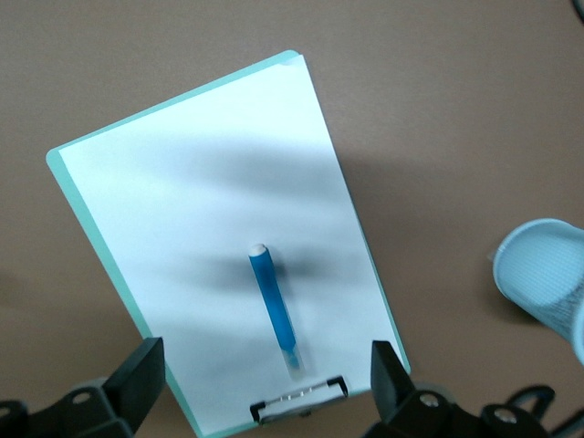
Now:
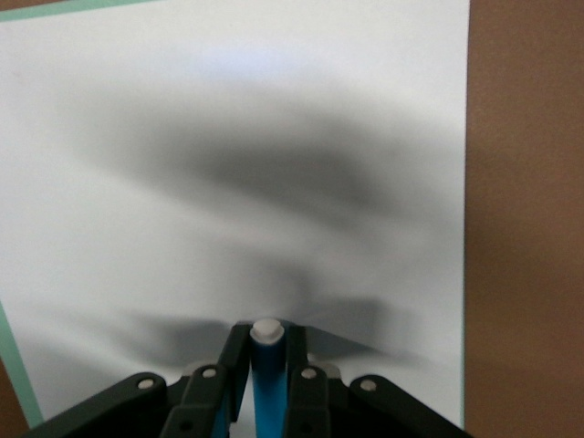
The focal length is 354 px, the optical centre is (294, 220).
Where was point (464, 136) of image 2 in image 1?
[326, 130]
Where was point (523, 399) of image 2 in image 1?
[403, 257]
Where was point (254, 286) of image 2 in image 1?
[246, 229]
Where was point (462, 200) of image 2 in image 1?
[334, 160]
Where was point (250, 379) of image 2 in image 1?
[257, 282]
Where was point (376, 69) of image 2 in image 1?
[275, 111]
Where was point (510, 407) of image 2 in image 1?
[398, 264]
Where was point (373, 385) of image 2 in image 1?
on the gripper
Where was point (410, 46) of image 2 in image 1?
[287, 97]
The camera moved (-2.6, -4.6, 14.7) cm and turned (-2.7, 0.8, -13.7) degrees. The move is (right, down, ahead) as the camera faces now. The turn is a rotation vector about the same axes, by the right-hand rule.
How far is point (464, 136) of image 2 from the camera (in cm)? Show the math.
Same point in image 1: (326, 130)
Lens distortion: small
Corrected for the turn = (326, 130) rotated by (2.7, -0.8, 13.7) degrees = (344, 122)
Shift in x = 344 - 464 = -120 px
Pixels from centre = 344 - 294 = 50 px
Depth = (focal length * move right - pixels from centre * move ahead) / shift = (354 * (-2.6) - 50 * 14.7) / (-120) = (-920.4 - 735) / (-120) = -1655.4 / (-120) = 13.8 cm
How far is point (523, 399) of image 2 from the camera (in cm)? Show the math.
Same point in image 1: (403, 257)
Lens distortion: small
Corrected for the turn = (403, 257) rotated by (2.7, -0.8, 13.7) degrees = (387, 264)
Shift in x = 387 - 523 = -136 px
Pixels from centre = 387 - 294 = 93 px
Depth = (focal length * move right - pixels from centre * move ahead) / shift = (354 * (-2.6) - 93 * 14.7) / (-136) = (-920.4 - 1367.1) / (-136) = -2287.5 / (-136) = 16.8 cm
